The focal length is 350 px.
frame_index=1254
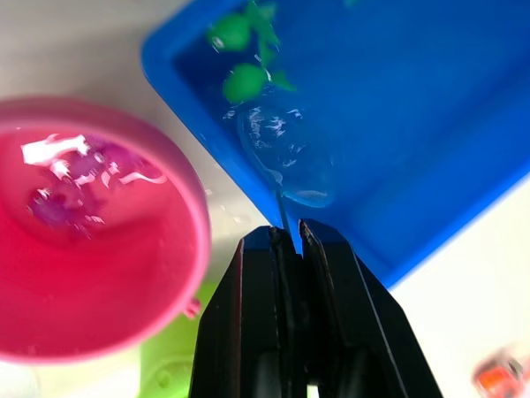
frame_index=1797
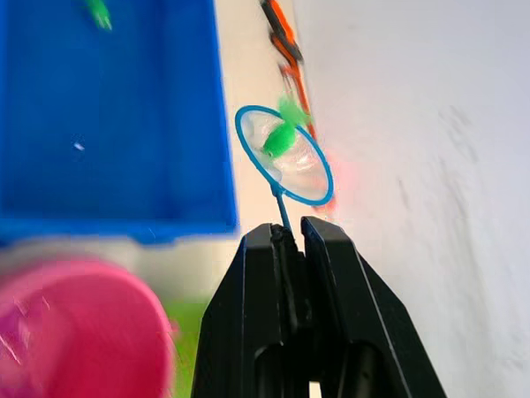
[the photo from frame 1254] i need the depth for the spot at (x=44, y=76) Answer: 15.7 cm
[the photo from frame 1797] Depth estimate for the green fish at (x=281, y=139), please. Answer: 19.5 cm
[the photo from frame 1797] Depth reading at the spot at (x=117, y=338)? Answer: 19.7 cm
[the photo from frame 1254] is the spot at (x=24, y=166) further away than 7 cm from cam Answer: yes
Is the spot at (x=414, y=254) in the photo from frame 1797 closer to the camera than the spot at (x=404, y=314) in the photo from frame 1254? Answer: no
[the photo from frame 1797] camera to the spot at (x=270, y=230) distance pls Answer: 8.2 cm
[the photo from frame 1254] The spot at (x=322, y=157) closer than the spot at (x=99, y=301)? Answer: no
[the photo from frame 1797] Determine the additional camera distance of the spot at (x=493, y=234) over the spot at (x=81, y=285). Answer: 34.1 cm
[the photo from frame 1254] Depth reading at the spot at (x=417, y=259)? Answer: 20.9 cm
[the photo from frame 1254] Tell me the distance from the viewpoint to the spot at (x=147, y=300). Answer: 15.8 cm
